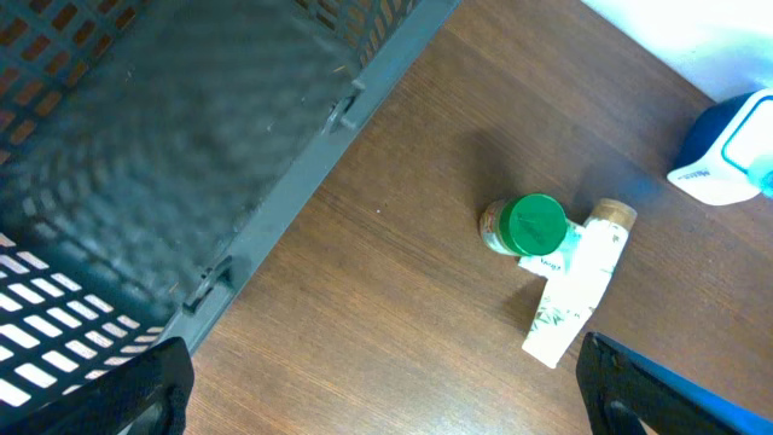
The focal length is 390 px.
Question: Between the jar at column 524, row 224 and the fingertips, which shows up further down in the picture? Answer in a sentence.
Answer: In the picture, the fingertips appear further down.

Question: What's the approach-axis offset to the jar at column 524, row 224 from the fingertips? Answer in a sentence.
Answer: The gripper's remaining advance to be level with the jar at column 524, row 224 is 29.2 centimetres.

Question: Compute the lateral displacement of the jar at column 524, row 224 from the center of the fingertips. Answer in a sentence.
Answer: Measured sideways from the fingers, the position of the jar at column 524, row 224 is 14.2 centimetres right.

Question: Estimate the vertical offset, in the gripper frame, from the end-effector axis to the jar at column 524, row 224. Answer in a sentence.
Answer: In the tool frame, the vertical correction needed to align with the jar at column 524, row 224 is 11.2 centimetres down.

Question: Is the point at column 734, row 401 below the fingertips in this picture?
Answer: Yes.

